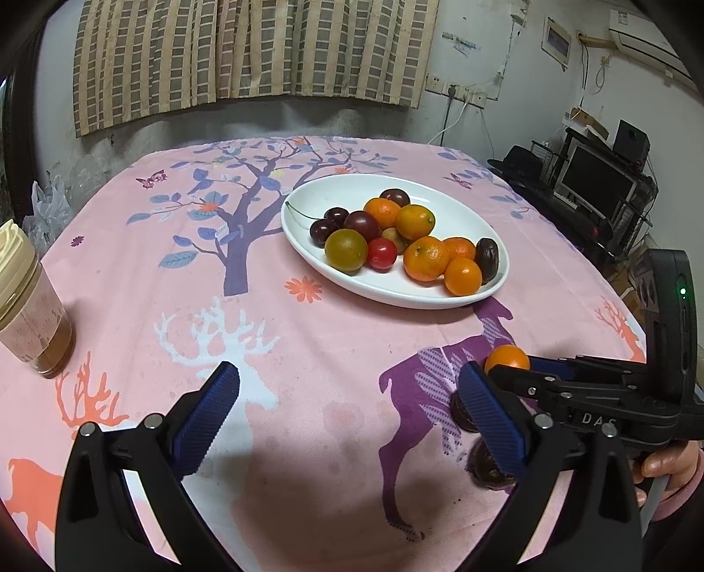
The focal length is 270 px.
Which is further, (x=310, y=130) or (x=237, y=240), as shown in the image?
(x=310, y=130)

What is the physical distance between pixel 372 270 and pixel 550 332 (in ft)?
0.68

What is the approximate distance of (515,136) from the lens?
1077mm

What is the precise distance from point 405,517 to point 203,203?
1.314ft

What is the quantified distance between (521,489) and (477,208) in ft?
1.51

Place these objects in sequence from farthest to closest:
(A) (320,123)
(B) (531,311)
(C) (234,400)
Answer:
(A) (320,123)
(B) (531,311)
(C) (234,400)

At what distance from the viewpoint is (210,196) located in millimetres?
335

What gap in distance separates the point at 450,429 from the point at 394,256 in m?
0.16

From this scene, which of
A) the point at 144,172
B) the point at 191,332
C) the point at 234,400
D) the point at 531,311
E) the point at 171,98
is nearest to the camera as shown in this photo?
the point at 234,400

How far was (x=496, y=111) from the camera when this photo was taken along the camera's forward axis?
0.99 meters

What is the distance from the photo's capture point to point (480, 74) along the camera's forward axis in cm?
85.1

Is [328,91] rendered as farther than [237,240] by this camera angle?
Yes

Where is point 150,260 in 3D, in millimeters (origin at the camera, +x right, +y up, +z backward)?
(-210, 31, -231)

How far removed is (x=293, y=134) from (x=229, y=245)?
0.90 metres

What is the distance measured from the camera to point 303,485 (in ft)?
0.41

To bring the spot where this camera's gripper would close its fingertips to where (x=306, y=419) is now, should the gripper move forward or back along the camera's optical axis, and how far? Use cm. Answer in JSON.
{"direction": "forward", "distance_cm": 2.5}

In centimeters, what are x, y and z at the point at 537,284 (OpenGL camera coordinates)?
(24.1, 0.7, -28.5)

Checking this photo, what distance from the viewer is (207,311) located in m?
0.20

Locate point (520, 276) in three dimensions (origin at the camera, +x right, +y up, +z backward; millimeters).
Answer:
(215, 17, -290)

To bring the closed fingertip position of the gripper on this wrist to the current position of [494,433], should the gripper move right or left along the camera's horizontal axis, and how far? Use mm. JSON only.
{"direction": "right", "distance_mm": 50}

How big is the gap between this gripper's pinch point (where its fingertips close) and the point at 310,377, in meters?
0.06

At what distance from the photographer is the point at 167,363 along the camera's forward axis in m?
0.16

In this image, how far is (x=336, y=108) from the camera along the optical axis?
0.91 metres

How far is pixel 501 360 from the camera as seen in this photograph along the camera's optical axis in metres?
0.17

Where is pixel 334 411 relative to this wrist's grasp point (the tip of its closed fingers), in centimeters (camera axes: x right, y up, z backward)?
(-0.9, -4.2, -2.9)

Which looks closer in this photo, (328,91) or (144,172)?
(144,172)
